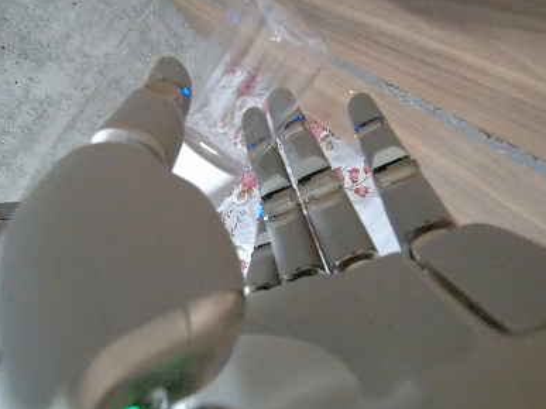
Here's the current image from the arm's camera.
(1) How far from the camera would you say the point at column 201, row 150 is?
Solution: 13.3 cm.
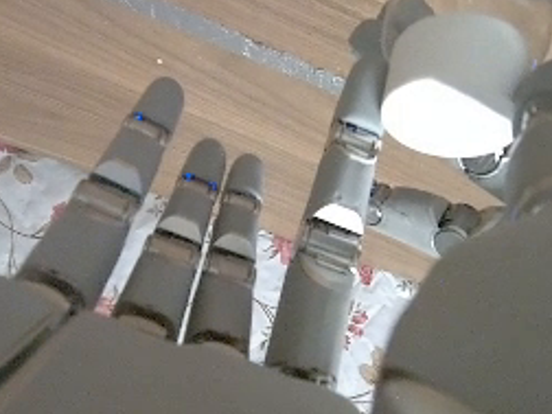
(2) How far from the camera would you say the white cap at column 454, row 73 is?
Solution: 13.4 cm.
